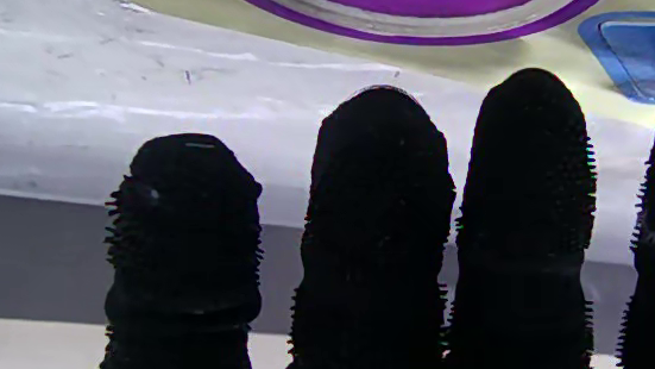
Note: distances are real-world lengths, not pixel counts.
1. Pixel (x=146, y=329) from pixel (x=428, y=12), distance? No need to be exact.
7 cm
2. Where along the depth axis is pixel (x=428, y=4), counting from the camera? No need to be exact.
9 cm
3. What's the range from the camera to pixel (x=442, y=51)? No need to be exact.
10 cm
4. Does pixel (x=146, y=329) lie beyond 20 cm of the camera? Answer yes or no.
No
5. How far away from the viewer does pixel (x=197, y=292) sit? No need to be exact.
11 cm
